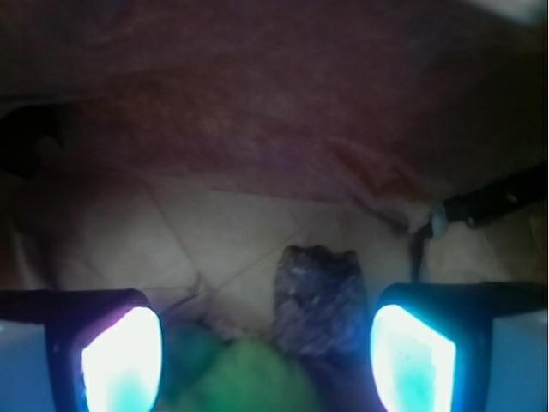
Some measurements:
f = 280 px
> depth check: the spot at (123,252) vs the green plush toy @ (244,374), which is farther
spot at (123,252)
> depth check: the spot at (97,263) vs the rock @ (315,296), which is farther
spot at (97,263)
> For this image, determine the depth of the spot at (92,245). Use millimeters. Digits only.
98
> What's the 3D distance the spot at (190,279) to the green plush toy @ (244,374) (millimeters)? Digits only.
37
